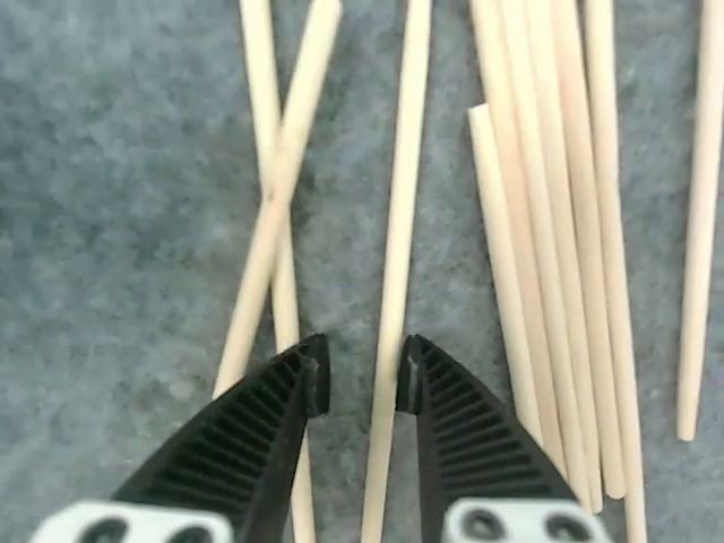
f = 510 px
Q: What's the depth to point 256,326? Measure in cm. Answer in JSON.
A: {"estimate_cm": 11.5}
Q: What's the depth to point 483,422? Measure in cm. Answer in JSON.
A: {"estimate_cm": 9.6}
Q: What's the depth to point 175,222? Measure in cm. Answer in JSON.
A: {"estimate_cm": 11.0}
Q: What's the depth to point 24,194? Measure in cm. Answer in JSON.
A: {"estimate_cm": 10.4}
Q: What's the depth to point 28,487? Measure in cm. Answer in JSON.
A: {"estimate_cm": 12.1}
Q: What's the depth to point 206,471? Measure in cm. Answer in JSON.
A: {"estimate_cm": 8.4}
